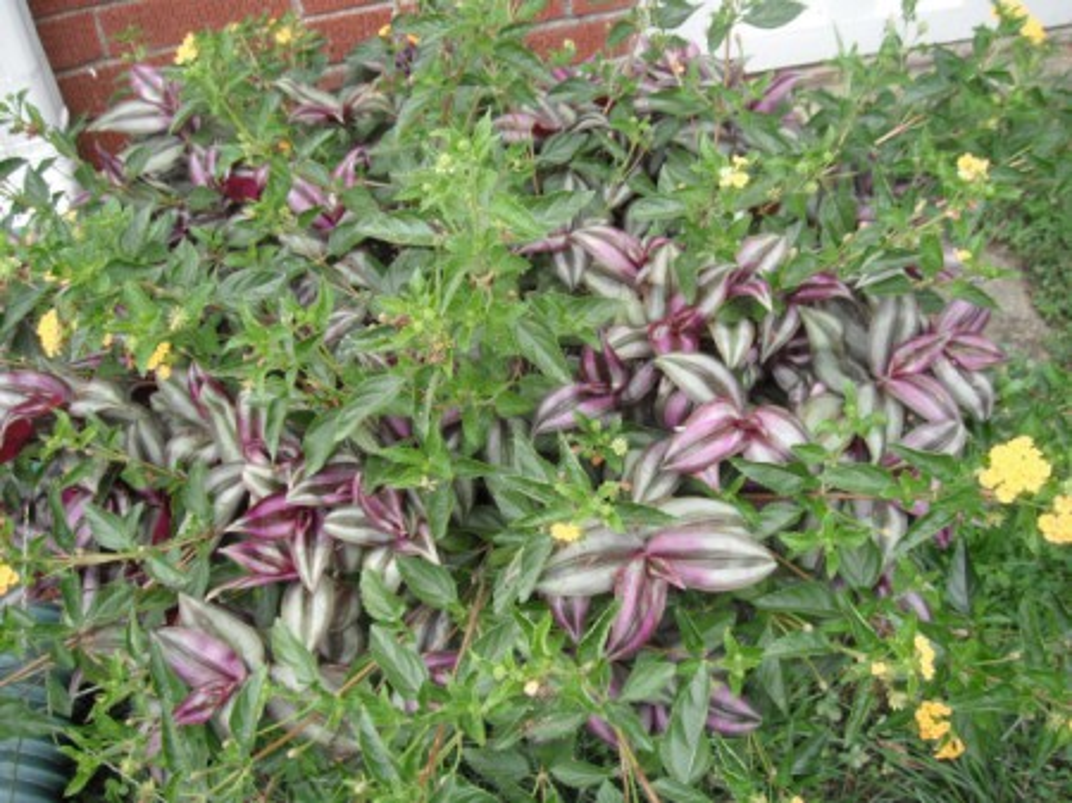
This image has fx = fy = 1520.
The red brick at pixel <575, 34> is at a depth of 2.42 m.
